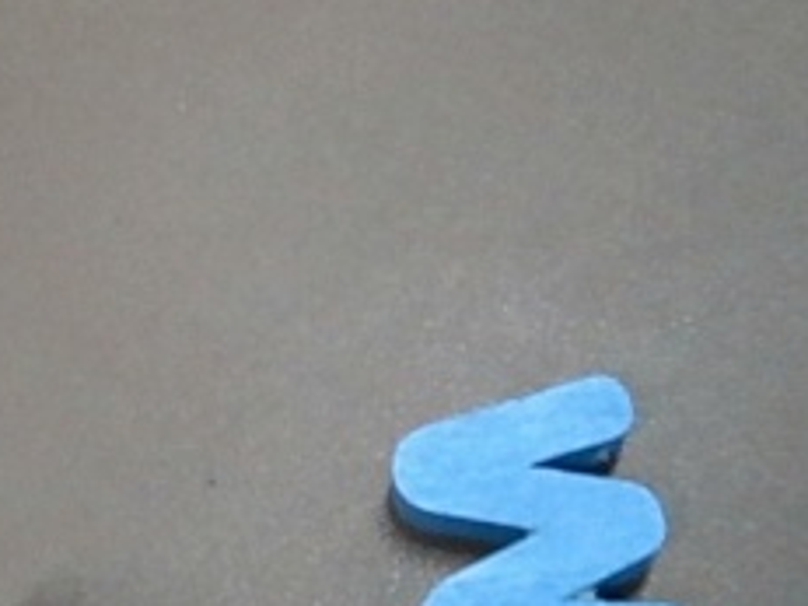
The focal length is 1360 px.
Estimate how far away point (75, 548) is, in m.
0.17
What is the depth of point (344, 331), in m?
0.18
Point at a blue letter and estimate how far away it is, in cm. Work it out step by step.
Position in the image: (512, 471)
Edges: (432, 592), (664, 526)
Span in pixels = sqrt((664 - 432)**2 + (592 - 526)**2) = 241 px
Real span ~ 2.9 cm
Depth = focal length * real span / span in pixels = 1360 * 2.9 / 241 = 16.4 cm
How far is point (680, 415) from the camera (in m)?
0.18
